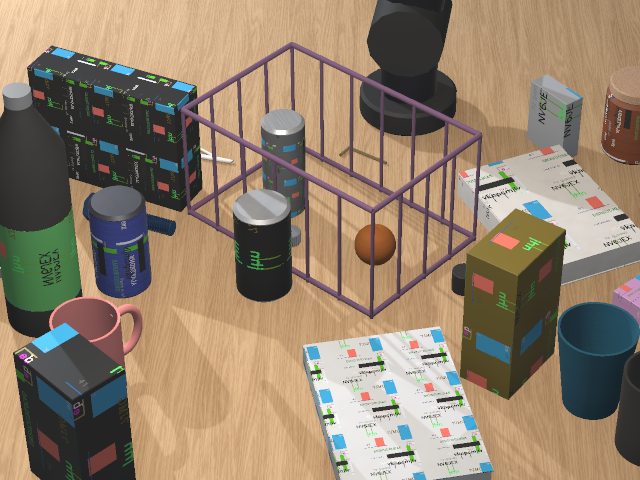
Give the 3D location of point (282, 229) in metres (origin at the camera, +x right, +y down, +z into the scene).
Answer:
(-0.043, -0.012, 2.072)

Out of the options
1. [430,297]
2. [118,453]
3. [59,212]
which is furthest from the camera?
[430,297]

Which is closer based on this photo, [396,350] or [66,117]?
[396,350]

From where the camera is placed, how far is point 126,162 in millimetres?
2260

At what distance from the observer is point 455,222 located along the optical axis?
224.8cm

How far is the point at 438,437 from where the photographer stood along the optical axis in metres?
1.92

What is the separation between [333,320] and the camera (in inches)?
82.92

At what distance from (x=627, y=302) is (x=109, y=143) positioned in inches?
26.07

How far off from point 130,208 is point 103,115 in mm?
201

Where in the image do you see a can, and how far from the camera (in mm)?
(120, 241), 2081 mm

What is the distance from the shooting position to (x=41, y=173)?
6.389 feet

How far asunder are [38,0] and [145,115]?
0.55m

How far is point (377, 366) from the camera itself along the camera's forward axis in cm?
200.6

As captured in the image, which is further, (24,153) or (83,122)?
(83,122)

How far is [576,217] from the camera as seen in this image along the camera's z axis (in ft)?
7.22

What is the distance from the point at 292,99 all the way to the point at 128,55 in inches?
12.98

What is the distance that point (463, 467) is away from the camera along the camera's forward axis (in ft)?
6.18

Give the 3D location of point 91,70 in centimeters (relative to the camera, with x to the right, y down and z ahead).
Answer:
(-28.0, -20.8, 223.5)

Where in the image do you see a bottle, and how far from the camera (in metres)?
(34, 216), 1.977 metres
